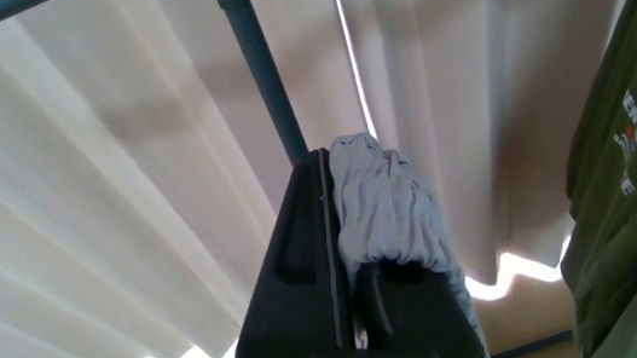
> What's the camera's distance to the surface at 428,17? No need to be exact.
51 cm
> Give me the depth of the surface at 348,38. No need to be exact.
52 cm
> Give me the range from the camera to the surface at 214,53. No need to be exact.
51 cm
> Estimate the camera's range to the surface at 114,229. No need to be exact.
70 cm
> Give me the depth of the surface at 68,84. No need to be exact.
50 cm
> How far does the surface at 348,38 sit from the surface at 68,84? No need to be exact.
37 cm
